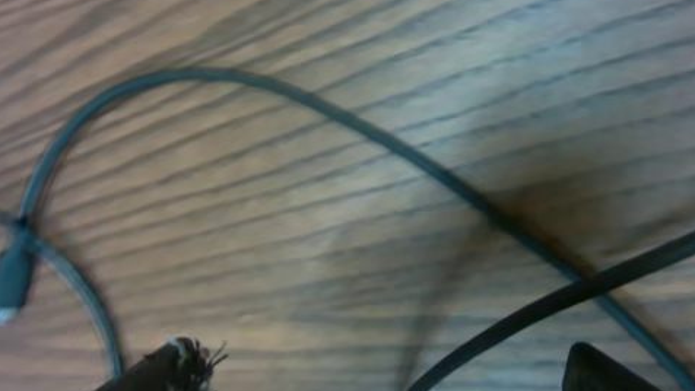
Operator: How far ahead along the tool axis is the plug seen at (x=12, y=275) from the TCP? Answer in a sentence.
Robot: The plug seen at (x=12, y=275) lies ahead of the gripper tips, along the gripper axis, by 8.5 centimetres.
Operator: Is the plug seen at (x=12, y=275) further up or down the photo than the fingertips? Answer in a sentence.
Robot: The plug seen at (x=12, y=275) is further up in the photo.
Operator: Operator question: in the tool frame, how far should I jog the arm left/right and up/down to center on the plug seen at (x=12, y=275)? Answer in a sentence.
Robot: To center the plug seen at (x=12, y=275) on the tool axis, the gripper moves 15.2 centimetres to the left and 3.8 centimetres down.
